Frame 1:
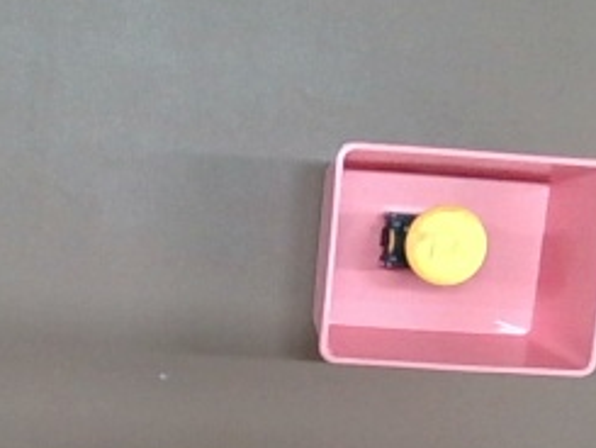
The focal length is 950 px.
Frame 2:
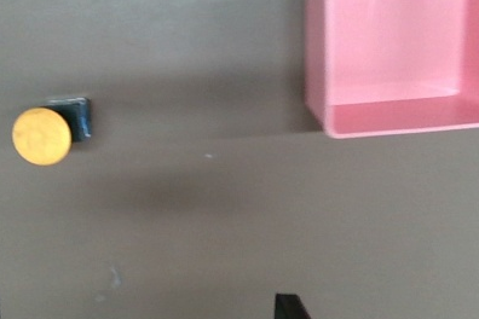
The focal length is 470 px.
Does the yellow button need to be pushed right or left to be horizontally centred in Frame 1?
Left.
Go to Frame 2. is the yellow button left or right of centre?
Left.
